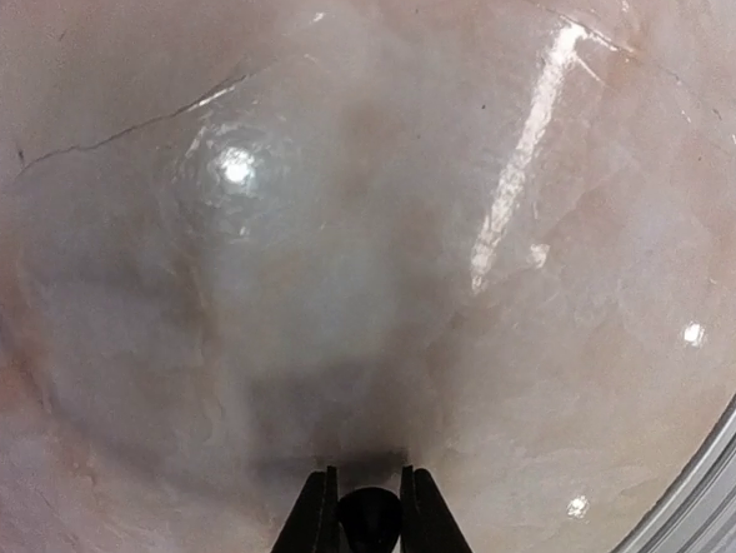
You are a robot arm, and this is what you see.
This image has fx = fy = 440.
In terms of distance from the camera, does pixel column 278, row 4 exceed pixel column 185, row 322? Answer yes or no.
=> no
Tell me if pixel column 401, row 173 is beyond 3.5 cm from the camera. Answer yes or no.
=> yes
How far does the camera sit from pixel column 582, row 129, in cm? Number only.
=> 7.5
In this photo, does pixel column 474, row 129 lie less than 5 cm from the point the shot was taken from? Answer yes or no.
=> no
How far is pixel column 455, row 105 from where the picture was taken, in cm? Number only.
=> 7.3
